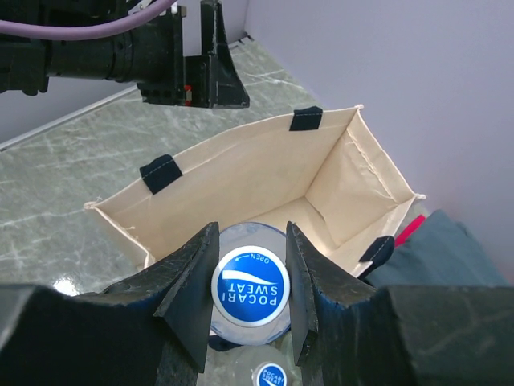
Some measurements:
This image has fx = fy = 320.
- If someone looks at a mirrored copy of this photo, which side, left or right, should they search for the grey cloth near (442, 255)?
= left
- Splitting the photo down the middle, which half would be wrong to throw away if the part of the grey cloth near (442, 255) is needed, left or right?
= right
